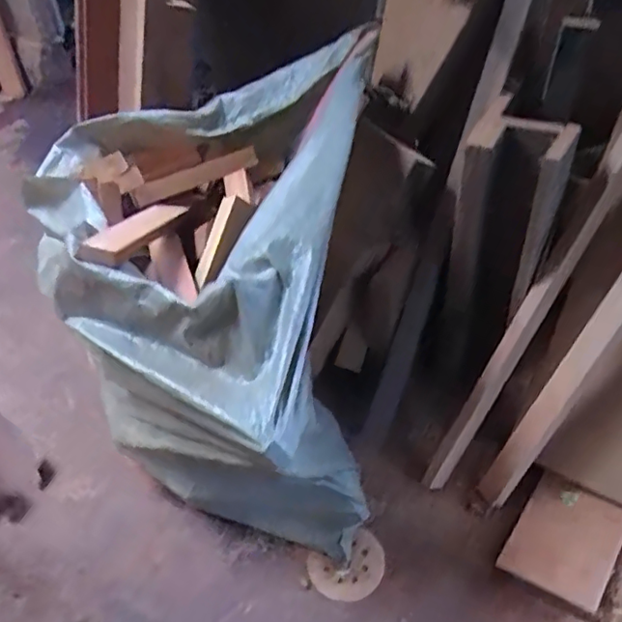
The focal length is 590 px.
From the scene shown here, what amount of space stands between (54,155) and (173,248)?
31.4cm

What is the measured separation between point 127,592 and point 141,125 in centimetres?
81.9

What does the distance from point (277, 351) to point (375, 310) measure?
52.0cm

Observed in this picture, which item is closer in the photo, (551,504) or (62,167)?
(551,504)

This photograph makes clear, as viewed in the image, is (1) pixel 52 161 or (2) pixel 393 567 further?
(1) pixel 52 161

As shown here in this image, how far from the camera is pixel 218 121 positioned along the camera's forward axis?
110.1 centimetres

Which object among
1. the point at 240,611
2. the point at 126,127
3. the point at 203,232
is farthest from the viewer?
the point at 126,127

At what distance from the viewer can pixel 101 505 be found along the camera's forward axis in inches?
40.40

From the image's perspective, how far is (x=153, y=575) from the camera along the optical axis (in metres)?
0.94

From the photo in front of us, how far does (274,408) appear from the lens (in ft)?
2.21

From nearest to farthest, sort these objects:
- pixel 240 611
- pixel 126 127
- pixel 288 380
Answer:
pixel 288 380 < pixel 240 611 < pixel 126 127

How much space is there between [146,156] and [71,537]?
69.3 centimetres

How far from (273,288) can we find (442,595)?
1.858 feet

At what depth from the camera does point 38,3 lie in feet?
7.92

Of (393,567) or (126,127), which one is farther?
(126,127)

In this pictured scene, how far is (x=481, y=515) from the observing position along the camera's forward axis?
39.24 inches

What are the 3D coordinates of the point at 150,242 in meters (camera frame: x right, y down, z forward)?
(-0.267, -0.113, 0.971)

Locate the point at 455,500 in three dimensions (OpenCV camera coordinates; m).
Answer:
(0.251, 0.329, 1.020)

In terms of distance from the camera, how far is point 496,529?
3.205 ft

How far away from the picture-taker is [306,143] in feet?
3.73

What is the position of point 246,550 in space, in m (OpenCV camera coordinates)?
(-0.104, 0.386, 0.951)

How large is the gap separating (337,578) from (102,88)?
150.8 cm

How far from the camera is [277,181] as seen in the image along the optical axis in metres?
1.16
